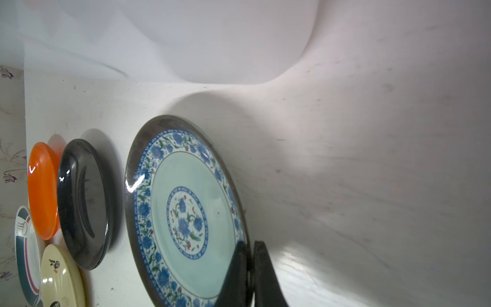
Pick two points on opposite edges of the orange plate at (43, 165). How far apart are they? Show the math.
Real size ≈ 15.0 cm
Edges: (43, 239), (44, 143)
Apparent size = √((44 − 43)² + (239 − 143)²) = 96 px
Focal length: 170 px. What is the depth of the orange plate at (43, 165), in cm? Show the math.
Depth = focal length × real size / apparent size = 170 × 15.0 / 96 = 26.6 cm
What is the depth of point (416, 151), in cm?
7.7
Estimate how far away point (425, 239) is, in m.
0.077
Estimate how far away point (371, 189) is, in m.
0.086
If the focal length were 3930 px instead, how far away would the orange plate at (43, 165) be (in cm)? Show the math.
Depth = focal length × real size / apparent size = 3930 × 15.0 / 96 = 614.1 cm
